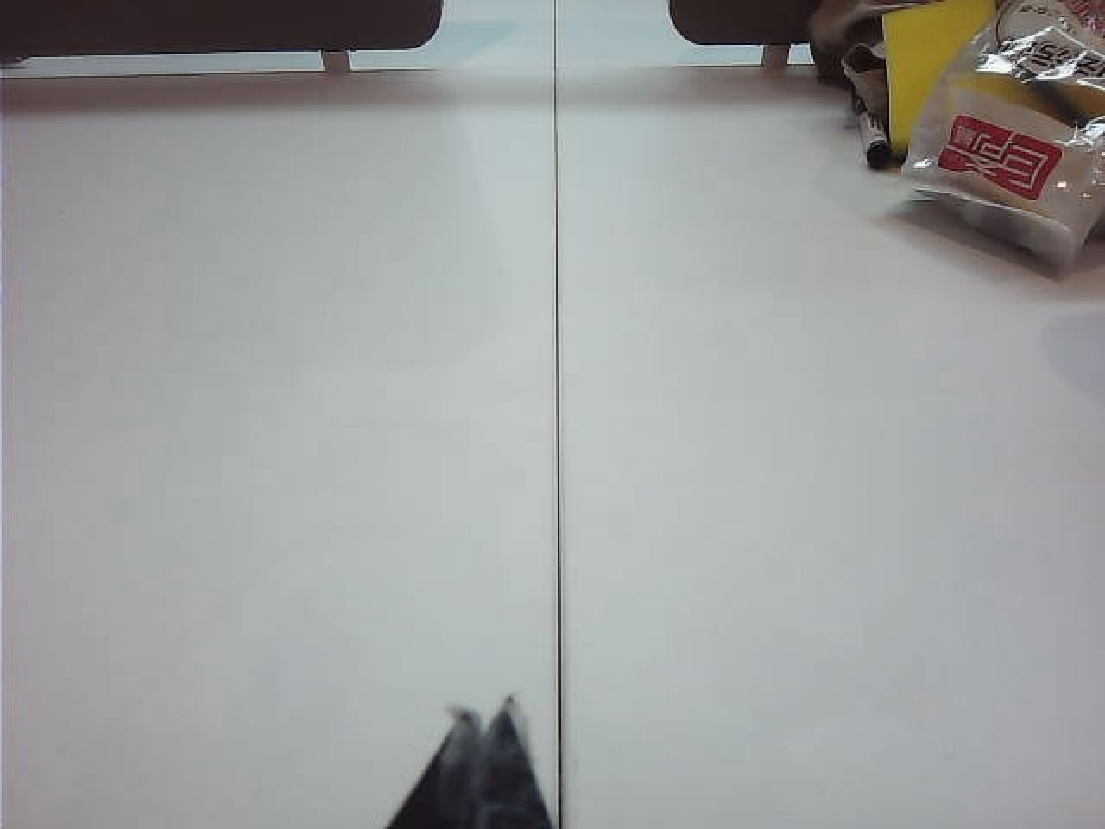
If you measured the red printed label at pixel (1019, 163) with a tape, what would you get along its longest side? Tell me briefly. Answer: Around 5.7 centimetres long.
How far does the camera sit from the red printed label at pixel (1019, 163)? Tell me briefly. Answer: It's roughly 40.7 centimetres from the lens.
